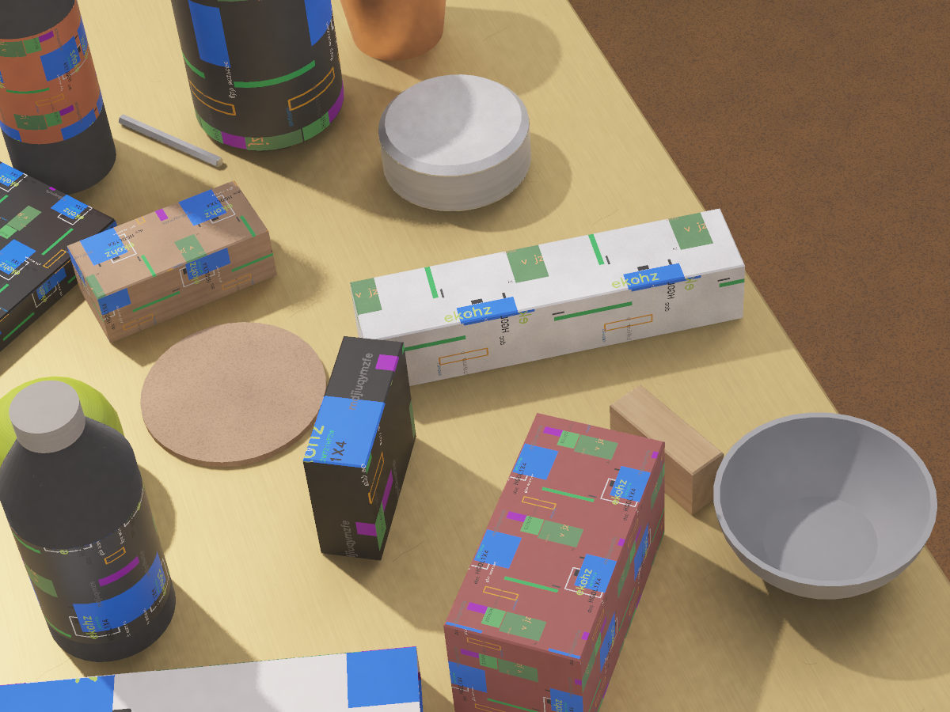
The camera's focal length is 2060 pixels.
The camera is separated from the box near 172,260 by 109.3 centimetres.
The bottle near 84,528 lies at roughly 89.3 centimetres from the camera.
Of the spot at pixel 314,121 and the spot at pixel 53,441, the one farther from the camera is the spot at pixel 314,121.
